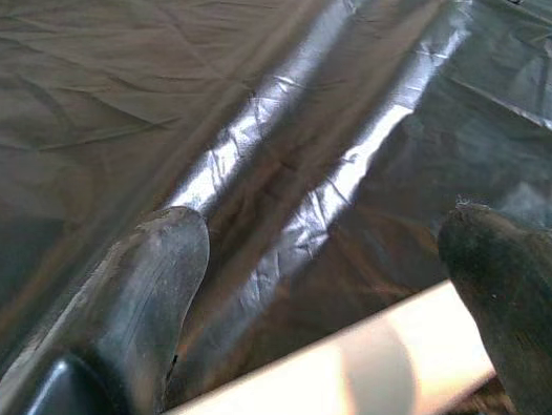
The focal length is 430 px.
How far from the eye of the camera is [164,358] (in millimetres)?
79

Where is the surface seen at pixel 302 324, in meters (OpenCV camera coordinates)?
(0.010, 0.041, 0.151)

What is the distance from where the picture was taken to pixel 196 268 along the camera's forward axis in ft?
0.317

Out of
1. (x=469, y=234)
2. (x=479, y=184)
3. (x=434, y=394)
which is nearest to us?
(x=469, y=234)

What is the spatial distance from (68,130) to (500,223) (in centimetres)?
18.4

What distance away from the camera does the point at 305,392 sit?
12.6 cm

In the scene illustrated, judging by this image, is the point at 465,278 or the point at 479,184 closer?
the point at 465,278

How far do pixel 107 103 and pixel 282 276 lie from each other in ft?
0.410

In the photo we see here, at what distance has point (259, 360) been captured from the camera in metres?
0.143

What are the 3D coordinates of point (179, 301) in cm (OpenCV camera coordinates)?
(-1.9, 1.8, 8.5)

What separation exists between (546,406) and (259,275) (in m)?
0.105

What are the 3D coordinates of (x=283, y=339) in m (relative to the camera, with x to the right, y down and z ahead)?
(0.003, 0.045, 0.147)

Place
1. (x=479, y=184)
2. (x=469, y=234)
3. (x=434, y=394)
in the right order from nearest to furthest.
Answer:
(x=469, y=234)
(x=434, y=394)
(x=479, y=184)

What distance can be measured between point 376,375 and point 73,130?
0.540ft

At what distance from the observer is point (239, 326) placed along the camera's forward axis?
0.491 ft

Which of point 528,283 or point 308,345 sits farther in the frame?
point 308,345

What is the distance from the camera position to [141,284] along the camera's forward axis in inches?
2.73

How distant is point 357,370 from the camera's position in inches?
5.09

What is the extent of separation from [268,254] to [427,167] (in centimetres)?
8.8

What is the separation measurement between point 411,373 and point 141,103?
16.8cm

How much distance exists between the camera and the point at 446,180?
191 millimetres

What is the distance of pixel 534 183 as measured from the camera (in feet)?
0.643

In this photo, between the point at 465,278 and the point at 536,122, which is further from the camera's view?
the point at 536,122
